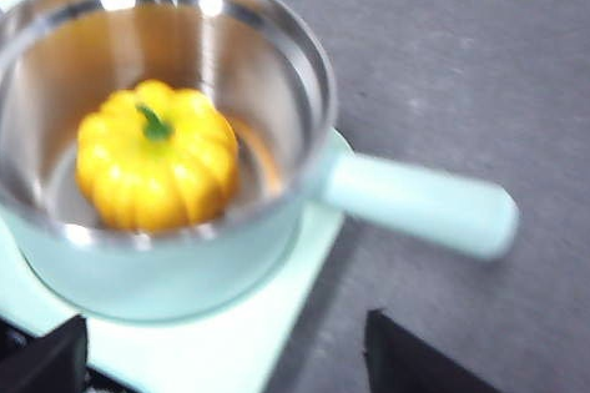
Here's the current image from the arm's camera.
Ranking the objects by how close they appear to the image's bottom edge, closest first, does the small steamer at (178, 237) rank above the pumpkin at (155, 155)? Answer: Yes
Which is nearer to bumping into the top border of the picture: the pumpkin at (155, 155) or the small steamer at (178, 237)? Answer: The pumpkin
